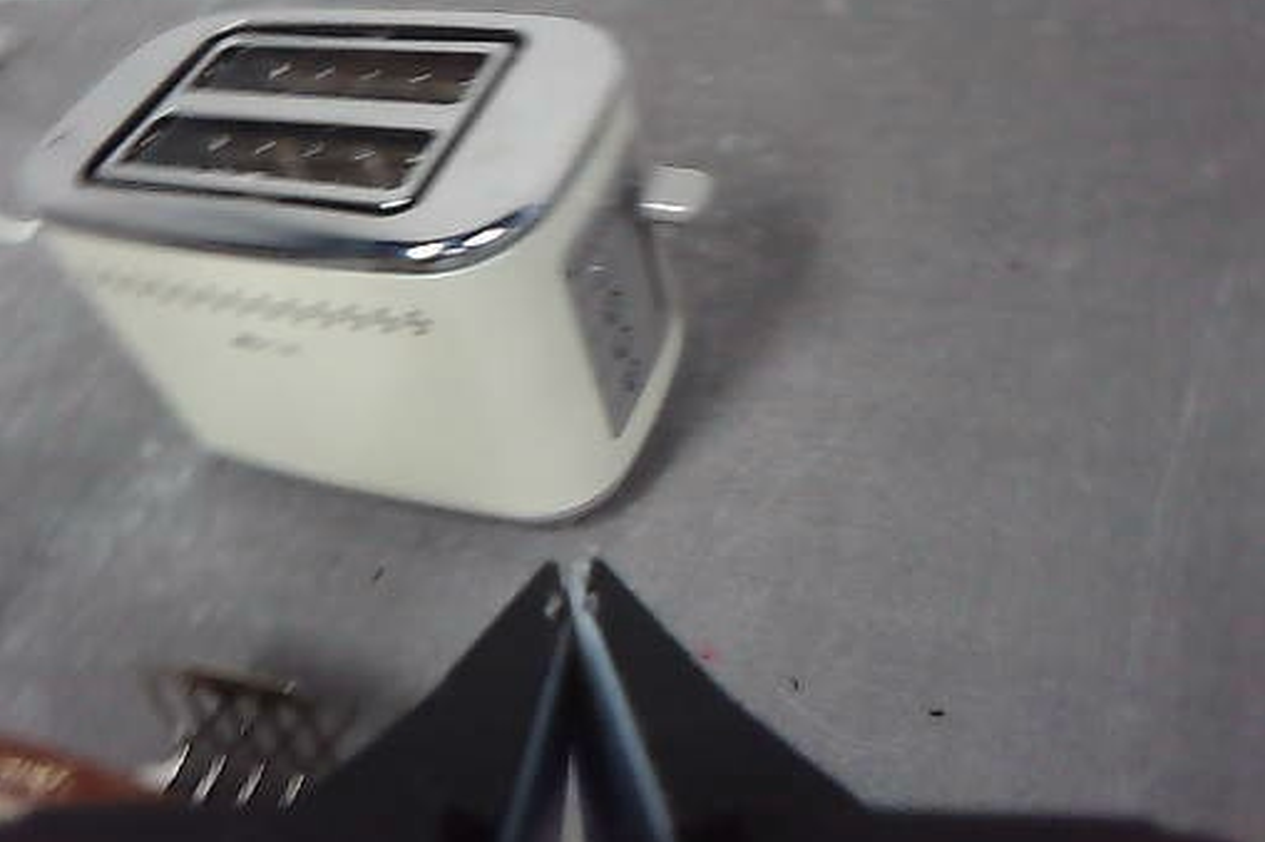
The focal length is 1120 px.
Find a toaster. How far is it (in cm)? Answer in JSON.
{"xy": [359, 229], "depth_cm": 38.6}
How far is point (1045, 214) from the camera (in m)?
0.57
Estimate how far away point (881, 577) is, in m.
0.46
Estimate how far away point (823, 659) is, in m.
0.44
